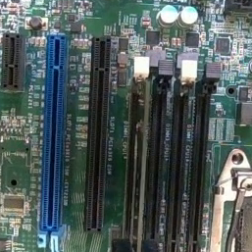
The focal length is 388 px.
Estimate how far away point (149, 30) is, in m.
0.181
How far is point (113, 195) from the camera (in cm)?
18.5
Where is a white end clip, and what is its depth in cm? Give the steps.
Position in the image: (142, 69)
Endpoints: (141, 56), (141, 80)
Apparent span = 80 - 56 = 24 px
Physical span ≈ 1.1 cm
Depth = focal length · physical span / apparent span = 388 · 1.1 / 24 = 17.8 cm
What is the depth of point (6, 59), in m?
0.174
